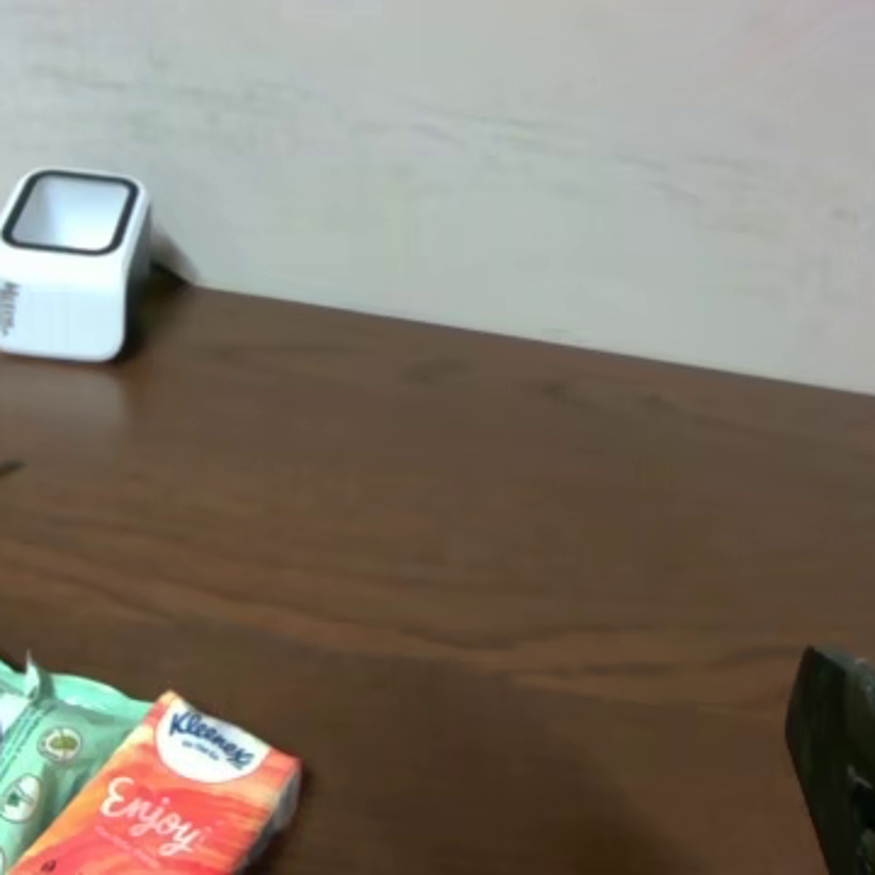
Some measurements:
Left or right in the image: which way should the small orange tissue packet at 183,805 be moved to line up with the gripper?
Answer:
right
Quick question: up or down in the image to get the gripper away from the small orange tissue packet at 183,805?
Answer:
up
Which direction should the gripper move sideways to line up with the pale teal foil packet at 64,718?
Answer:
left
